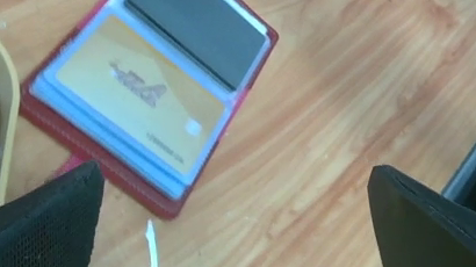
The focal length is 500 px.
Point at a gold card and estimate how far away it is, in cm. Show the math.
Pixel: (119, 72)
Edge pixels: (81, 44), (209, 142)
Apparent span = sqrt((209 - 81)**2 + (142 - 44)**2) = 161 px
Actual span ~ 8.7 cm
Depth = focal length * actual span / apparent span = 500 * 8.7 / 161 = 27.0 cm
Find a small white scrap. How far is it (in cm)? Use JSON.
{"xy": [149, 231], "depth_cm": 26.0}
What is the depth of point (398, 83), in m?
0.421
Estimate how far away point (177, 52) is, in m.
0.296
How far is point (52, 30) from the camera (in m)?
0.270
